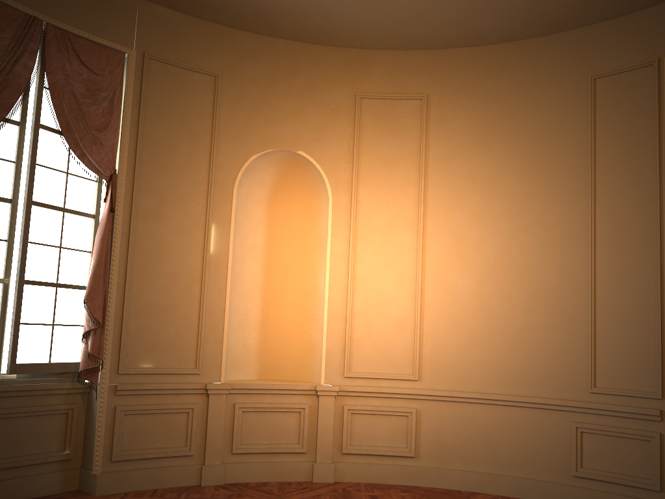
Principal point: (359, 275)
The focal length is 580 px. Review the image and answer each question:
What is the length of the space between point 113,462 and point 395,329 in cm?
271

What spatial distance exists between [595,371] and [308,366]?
2659mm

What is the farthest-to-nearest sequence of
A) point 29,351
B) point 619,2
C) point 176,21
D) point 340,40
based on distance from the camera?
point 340,40, point 176,21, point 619,2, point 29,351

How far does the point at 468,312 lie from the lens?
214 inches

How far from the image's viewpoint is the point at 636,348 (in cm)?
472

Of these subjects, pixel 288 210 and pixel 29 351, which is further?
pixel 288 210

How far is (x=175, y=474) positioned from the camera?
4990 mm

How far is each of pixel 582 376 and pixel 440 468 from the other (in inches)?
60.6

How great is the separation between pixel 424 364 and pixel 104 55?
12.9 feet

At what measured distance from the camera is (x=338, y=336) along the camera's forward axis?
18.2 ft

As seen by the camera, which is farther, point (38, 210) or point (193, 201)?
point (193, 201)

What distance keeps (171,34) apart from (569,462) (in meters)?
5.19

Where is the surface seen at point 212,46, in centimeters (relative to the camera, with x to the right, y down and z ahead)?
(-138, -217, 544)

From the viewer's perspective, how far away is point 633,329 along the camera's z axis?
4751mm

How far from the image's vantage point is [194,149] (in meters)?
5.29

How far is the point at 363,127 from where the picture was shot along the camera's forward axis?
5761mm

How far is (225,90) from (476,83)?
2.44 meters

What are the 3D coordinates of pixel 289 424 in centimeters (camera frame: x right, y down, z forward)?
(-65, 139, 540)

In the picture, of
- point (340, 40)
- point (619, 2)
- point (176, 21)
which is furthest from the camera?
point (340, 40)

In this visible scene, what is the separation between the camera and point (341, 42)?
574 cm

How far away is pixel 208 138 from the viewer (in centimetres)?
536

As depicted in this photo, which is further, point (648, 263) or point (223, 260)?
point (223, 260)

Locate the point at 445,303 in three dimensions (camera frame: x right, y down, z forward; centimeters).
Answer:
(83, 26, 550)
